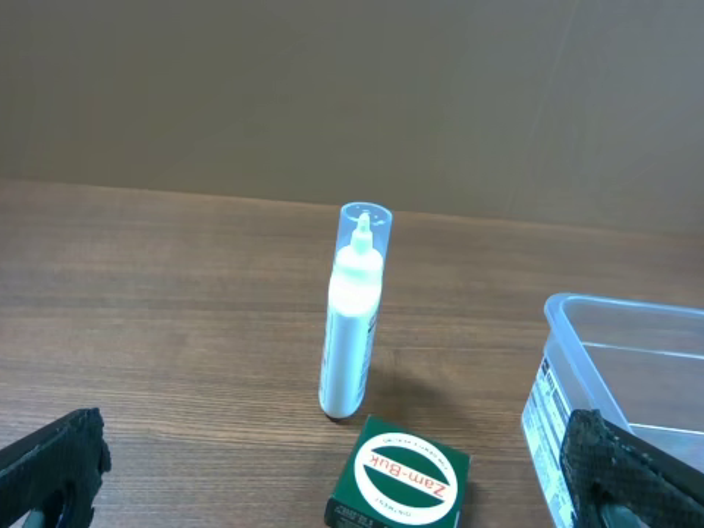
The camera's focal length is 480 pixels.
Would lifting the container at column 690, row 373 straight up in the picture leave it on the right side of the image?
Yes
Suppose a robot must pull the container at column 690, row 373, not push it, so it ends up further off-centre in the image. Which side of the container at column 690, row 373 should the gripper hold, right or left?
Right
